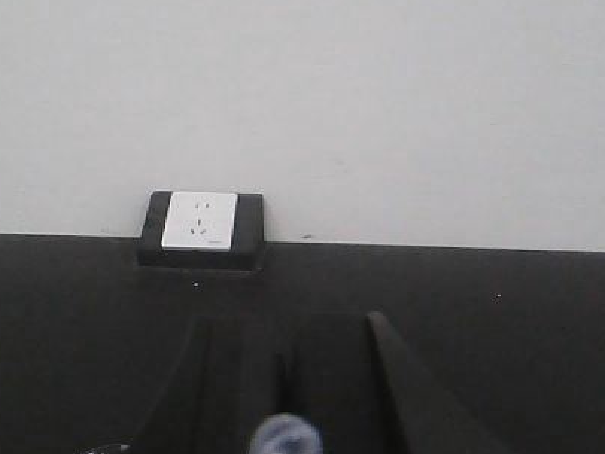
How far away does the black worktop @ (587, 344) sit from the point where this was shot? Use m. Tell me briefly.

Maybe 0.728 metres.

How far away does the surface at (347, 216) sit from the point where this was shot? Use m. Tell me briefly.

Maybe 0.930 metres.

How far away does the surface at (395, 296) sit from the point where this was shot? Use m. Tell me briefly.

Maybe 0.815 metres.

